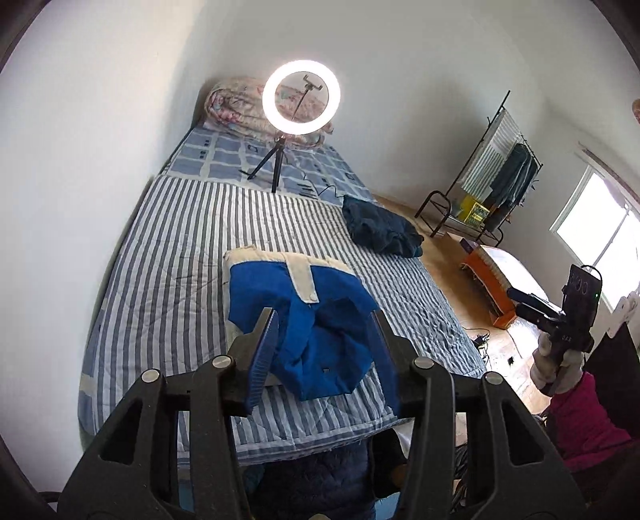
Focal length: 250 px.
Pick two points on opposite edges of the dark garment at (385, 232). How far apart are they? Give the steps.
Real span: about 34.3 cm
Endpoints: (342, 214), (421, 247)
Apparent span = sqrt((421 - 342)^2 + (247 - 214)^2) = 86 px
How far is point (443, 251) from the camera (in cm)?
224.8
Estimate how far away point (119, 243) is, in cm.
43.1
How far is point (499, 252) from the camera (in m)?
2.083
